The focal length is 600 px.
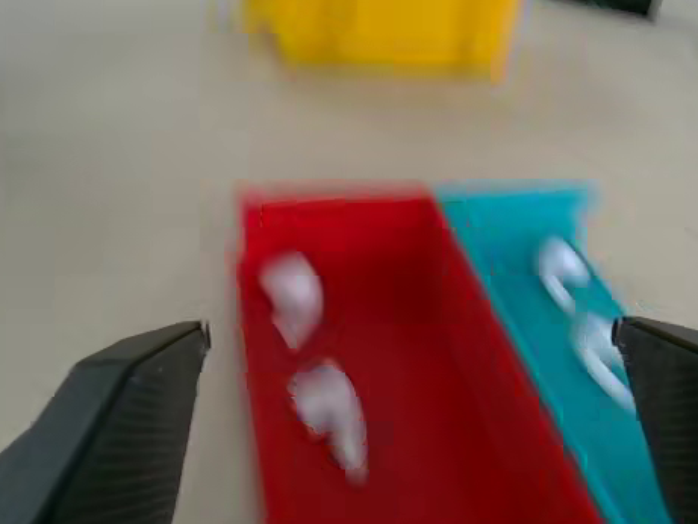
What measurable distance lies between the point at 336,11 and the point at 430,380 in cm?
28.5

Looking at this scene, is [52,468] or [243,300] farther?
[243,300]

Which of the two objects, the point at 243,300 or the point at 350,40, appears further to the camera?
the point at 350,40

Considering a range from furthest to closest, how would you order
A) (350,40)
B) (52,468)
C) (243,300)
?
(350,40) → (243,300) → (52,468)

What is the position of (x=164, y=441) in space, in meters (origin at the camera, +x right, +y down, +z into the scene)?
(-0.025, 0.024, 0.081)

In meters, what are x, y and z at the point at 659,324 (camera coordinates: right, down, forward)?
(0.050, 0.010, 0.092)

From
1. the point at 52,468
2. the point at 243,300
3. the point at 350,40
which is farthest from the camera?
the point at 350,40

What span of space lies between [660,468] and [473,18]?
15.39 inches

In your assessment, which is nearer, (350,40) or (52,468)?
(52,468)

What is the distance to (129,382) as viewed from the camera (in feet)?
0.24

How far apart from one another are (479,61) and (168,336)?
402 millimetres

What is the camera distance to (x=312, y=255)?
0.840 feet

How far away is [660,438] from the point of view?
0.08 metres

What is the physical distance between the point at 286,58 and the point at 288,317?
295 millimetres

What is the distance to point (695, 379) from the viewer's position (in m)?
0.07

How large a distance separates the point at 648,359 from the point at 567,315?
0.552 feet

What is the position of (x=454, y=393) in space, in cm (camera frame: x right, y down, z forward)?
(4.1, 5.0, 22.4)

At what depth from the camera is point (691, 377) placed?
7.6cm

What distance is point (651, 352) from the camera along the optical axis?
3.48 inches

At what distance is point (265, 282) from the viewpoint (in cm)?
24.7

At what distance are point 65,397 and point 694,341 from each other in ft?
0.27

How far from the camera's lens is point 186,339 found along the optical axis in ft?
0.31

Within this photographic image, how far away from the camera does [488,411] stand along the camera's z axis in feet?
0.68
